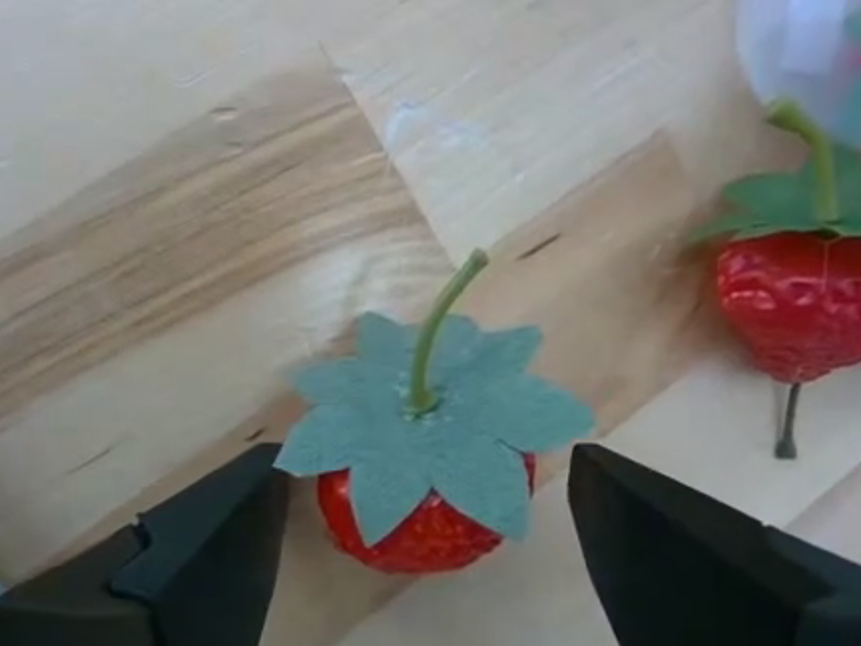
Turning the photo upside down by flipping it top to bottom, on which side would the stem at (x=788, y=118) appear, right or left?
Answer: Right
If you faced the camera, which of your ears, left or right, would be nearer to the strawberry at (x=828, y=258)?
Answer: Left
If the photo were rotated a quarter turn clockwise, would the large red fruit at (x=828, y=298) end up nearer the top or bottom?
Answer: Bottom
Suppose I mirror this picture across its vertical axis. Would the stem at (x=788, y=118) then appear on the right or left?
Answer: Left
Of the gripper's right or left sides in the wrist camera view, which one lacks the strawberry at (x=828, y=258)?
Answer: Left
